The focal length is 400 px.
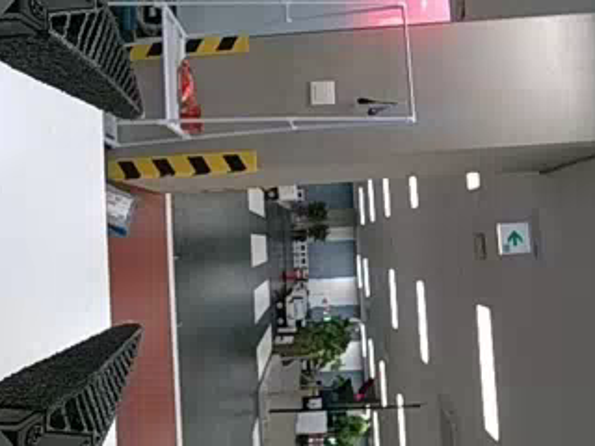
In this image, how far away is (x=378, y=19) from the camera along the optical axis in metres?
2.081

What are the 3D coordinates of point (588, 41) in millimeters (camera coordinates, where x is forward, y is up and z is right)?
(2009, 923, 1480)

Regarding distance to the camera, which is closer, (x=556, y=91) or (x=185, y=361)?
(x=556, y=91)

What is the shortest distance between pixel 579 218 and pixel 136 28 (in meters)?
2.802

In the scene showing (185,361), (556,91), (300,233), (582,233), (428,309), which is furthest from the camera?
(300,233)

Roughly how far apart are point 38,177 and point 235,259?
502.5cm

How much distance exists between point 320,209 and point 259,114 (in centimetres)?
805.2

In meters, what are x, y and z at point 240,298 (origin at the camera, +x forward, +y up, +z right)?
(5.604, -1.045, -0.783)

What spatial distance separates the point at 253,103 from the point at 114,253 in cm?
111.6

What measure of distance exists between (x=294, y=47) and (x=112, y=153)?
110.3 cm

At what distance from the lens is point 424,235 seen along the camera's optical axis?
19.395ft

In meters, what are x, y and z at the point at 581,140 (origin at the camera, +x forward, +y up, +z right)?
(1.987, 0.416, 1.423)

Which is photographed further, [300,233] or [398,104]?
[300,233]

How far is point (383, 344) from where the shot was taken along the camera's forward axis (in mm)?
9240

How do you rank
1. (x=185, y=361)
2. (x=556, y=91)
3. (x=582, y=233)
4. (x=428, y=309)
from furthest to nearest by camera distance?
(x=428, y=309) > (x=185, y=361) > (x=582, y=233) > (x=556, y=91)

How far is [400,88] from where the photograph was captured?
80.52 inches

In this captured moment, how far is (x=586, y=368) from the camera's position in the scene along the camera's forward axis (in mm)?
2447

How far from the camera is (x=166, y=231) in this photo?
2978 millimetres

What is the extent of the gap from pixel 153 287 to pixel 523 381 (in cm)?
298.5

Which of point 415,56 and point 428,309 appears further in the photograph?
point 428,309

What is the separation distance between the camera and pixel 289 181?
2.612 metres

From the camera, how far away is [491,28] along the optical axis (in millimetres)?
2043

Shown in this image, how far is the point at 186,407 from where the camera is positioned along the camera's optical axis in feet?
10.524
